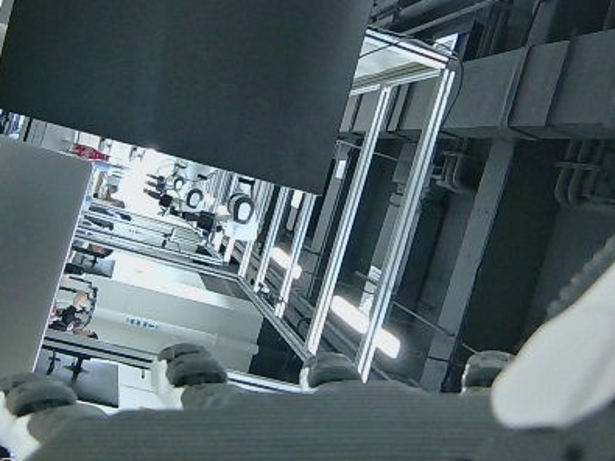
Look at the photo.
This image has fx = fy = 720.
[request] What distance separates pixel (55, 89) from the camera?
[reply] Looks like 63.3 cm.
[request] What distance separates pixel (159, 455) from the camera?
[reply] Looks like 10.7 cm.
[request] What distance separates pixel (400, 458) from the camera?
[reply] Looks like 10.7 cm.
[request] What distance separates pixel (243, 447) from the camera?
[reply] Looks like 10.8 cm.
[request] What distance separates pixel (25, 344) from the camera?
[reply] Looks like 75.8 cm.
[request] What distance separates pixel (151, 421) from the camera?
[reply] Looks like 11.3 cm.
